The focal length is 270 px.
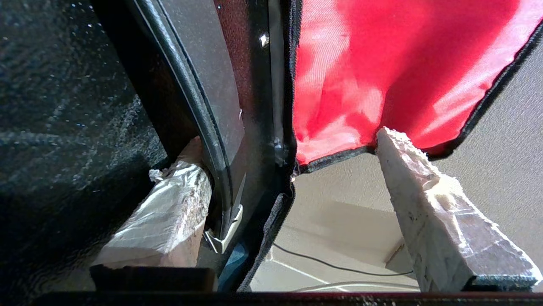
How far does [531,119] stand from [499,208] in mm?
124

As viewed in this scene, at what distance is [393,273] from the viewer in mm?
529

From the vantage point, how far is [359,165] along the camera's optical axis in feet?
1.279

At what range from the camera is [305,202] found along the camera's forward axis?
0.522 m

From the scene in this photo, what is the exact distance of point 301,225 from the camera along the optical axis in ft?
1.935

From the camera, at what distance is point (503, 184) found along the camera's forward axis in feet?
0.952

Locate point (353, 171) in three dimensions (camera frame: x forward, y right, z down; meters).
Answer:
(0.403, 0.124, 0.025)

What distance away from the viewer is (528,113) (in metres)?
0.236

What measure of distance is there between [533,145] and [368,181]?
18.7 cm

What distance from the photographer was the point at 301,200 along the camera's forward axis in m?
0.526

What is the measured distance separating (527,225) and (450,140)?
17.2cm

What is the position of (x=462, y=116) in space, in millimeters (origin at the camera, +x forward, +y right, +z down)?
(228, 164, -32)

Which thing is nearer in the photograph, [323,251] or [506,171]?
[506,171]

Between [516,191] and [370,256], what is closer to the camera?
[516,191]

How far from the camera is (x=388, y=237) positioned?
1.518 feet

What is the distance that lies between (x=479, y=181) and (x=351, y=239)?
0.270 m

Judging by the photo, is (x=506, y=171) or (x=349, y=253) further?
(x=349, y=253)
